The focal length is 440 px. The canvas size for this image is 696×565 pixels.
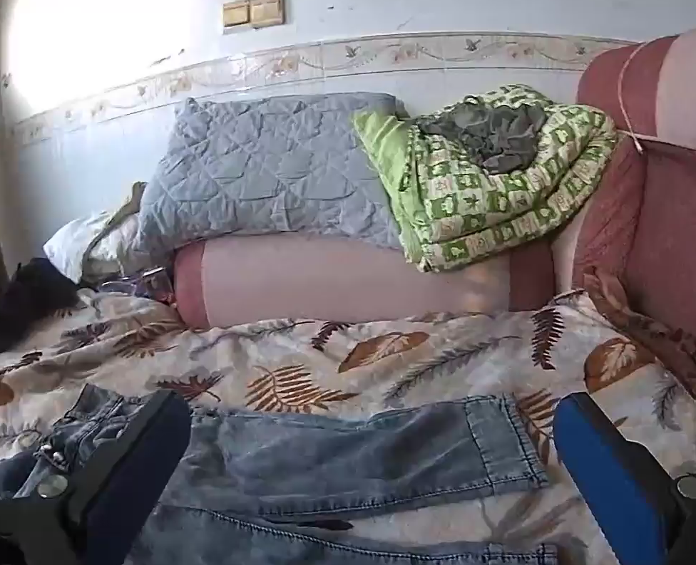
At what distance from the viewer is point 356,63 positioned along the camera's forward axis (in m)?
0.99

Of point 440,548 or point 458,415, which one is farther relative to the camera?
point 458,415

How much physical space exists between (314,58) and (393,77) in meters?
0.21

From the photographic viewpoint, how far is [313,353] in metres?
0.74

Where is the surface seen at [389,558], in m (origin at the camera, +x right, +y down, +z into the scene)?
(0.034, 0.242, 0.327)

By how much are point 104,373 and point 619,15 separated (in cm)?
148.2

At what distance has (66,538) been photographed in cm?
5.3

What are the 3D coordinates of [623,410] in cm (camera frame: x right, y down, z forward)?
(35.8, 17.3, 47.3)

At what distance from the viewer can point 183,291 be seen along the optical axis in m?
0.92

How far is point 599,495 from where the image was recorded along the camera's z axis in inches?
3.06

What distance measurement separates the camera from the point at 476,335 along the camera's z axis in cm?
74.0

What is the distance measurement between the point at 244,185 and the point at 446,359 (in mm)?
511

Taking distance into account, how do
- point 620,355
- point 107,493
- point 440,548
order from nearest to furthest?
point 107,493, point 440,548, point 620,355

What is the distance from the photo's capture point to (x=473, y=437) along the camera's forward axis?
485 mm

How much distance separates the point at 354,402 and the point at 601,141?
2.138ft

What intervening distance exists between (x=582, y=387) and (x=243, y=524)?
474 mm

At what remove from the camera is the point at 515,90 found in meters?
0.89

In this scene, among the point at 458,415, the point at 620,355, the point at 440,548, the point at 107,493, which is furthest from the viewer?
the point at 620,355

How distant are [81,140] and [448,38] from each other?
1111 mm

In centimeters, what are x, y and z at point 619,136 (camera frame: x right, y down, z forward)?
(52.5, -28.0, 69.5)

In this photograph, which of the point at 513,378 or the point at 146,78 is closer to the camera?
the point at 513,378

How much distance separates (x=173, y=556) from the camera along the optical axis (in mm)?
335
